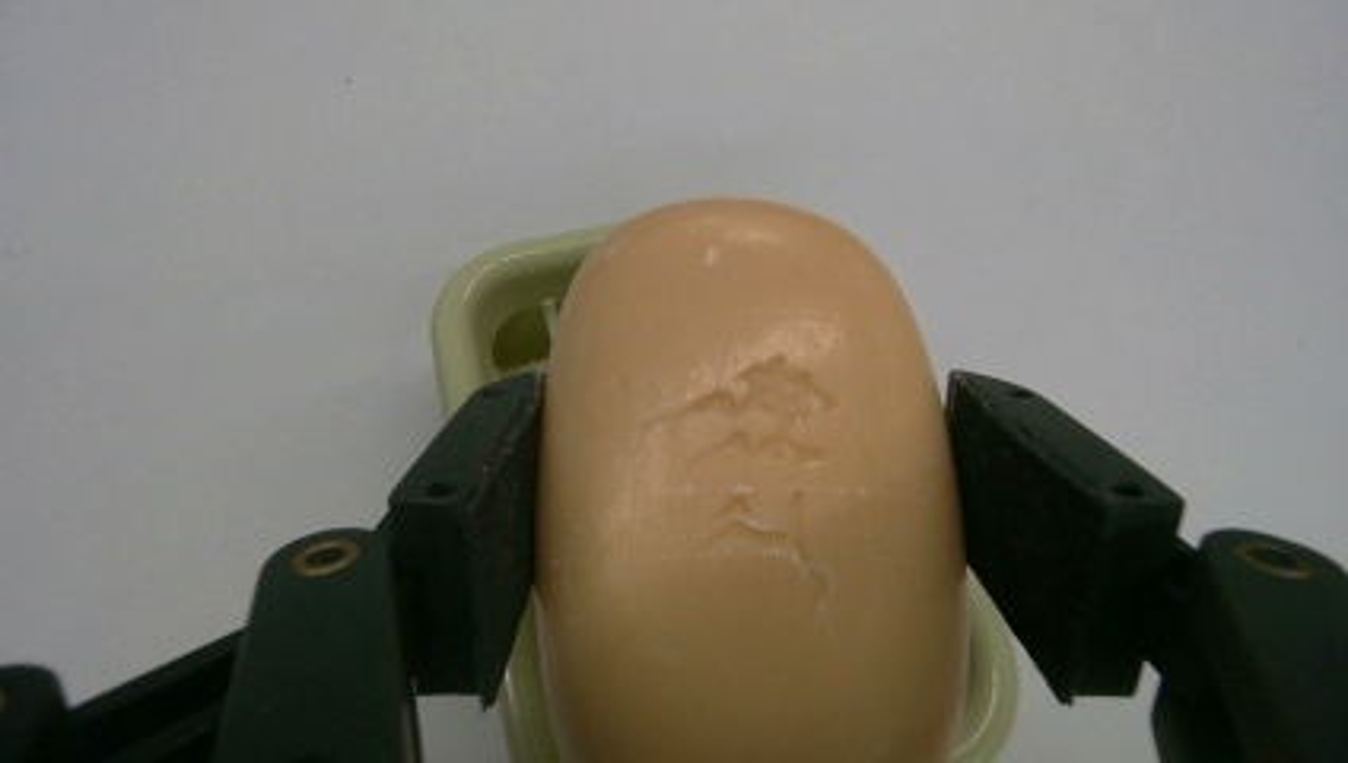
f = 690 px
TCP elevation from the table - 5 centimetres
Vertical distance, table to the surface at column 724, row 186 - 0 centimetres
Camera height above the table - 15 centimetres
